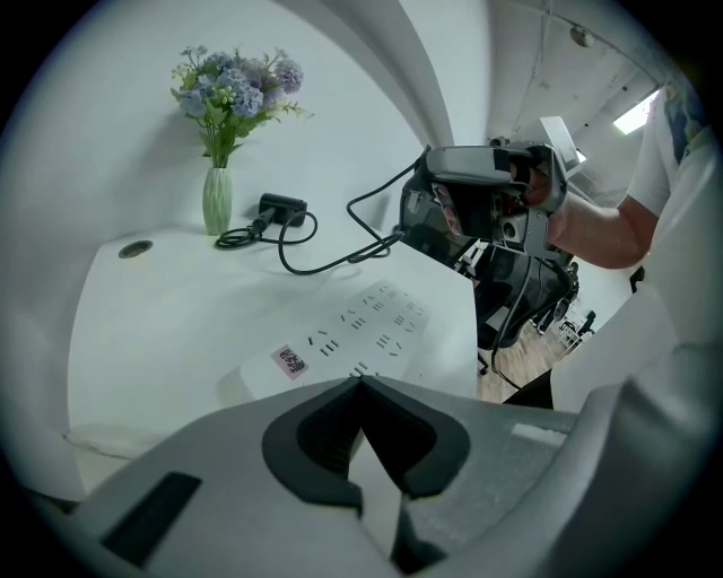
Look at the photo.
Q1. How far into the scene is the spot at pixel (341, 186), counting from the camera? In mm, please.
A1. 646 mm.

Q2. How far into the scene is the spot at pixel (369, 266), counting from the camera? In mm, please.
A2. 362 mm.

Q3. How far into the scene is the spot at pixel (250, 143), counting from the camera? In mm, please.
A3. 295 mm.

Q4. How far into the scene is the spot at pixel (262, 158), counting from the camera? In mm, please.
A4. 344 mm.

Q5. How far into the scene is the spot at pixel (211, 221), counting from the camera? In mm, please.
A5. 249 mm.

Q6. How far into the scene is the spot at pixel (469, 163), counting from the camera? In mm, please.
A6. 109 mm.

